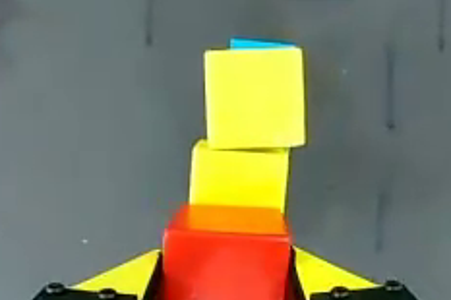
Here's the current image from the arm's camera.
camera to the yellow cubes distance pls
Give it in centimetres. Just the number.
12.3
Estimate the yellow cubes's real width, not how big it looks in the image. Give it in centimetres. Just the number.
3.0
